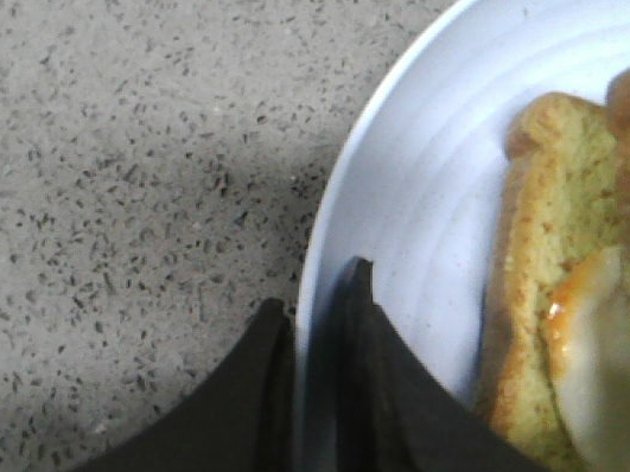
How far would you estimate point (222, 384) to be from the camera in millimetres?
87

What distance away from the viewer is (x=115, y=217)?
0.146 meters

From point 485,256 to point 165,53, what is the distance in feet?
0.326

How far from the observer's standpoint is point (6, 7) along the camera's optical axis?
0.508ft

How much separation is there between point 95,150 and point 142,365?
5.5 centimetres

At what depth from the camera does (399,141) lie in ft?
0.470

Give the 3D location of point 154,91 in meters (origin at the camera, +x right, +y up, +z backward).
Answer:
(-0.042, 0.038, -0.153)

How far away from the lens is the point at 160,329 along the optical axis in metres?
0.142

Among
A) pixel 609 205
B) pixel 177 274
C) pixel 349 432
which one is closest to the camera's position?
pixel 349 432

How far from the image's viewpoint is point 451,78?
14.6 centimetres

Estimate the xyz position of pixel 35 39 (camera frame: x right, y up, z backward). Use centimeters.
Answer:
(-7.3, 5.2, -15.3)

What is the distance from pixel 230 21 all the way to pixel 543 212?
0.313 feet

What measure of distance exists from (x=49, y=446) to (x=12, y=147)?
7.3 cm

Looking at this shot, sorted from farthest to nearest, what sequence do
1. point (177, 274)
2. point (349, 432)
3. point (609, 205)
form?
point (177, 274)
point (609, 205)
point (349, 432)

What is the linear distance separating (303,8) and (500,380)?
108 mm

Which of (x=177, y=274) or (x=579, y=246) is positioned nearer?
(x=579, y=246)

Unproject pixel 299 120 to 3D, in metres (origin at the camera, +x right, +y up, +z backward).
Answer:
(-0.004, 0.031, -0.153)

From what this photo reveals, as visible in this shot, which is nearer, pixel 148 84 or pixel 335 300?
pixel 335 300

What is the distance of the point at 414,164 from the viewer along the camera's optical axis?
0.149m

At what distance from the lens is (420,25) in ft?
0.524

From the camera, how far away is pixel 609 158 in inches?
4.99

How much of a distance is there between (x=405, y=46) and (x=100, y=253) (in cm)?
9.7

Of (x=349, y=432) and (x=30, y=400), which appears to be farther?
(x=30, y=400)
